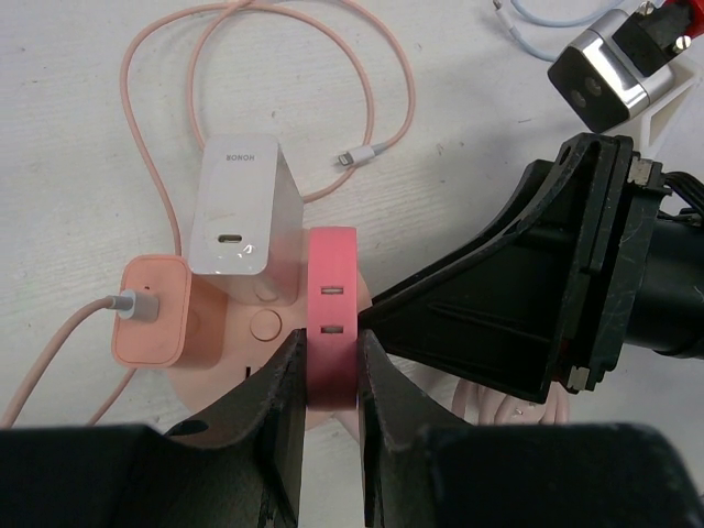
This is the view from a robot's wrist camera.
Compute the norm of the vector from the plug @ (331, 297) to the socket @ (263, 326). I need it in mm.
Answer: Estimated: 58 millimeters.
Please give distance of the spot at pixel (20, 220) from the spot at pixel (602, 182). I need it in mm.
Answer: My estimate is 265 millimeters.
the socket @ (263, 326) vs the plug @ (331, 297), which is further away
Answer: The socket is further away.
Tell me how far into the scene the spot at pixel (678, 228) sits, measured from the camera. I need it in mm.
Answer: Approximately 169 millimeters.
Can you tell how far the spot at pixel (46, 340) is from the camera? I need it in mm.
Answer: 213 millimeters, roughly.
